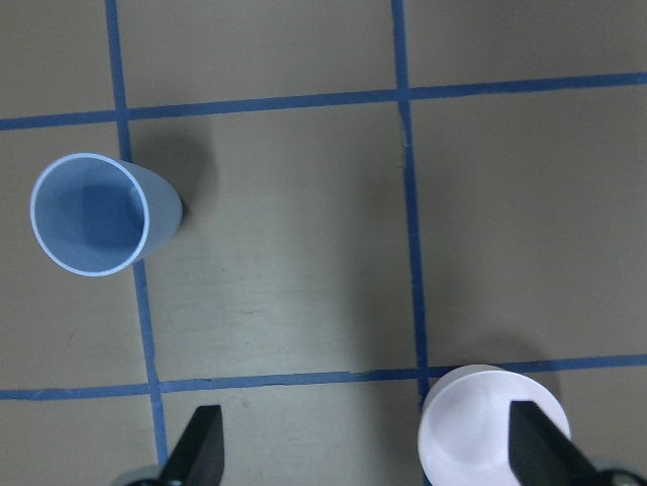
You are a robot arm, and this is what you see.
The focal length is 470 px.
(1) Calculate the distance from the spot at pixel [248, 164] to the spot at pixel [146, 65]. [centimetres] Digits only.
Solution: 11.9
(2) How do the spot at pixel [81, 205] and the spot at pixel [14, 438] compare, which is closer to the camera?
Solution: spot at pixel [81, 205]
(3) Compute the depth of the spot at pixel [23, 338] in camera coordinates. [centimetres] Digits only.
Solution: 42.1
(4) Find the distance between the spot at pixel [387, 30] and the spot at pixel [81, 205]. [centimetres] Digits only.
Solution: 27.9
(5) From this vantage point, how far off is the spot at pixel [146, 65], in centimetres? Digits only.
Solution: 39.5
